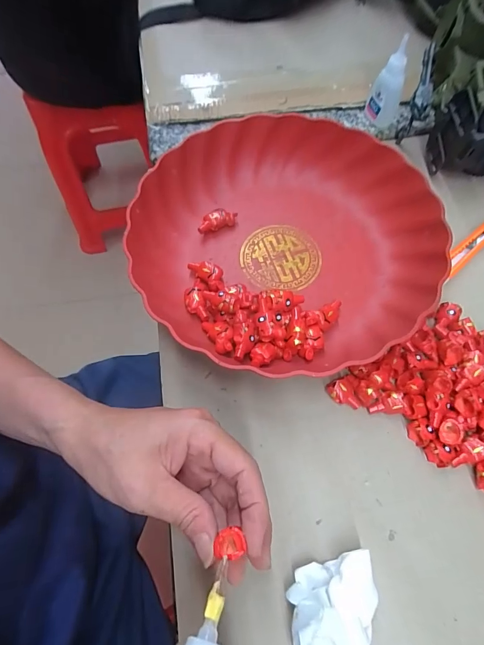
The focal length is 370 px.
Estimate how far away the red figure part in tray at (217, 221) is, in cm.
33.9
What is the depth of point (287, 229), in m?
0.28
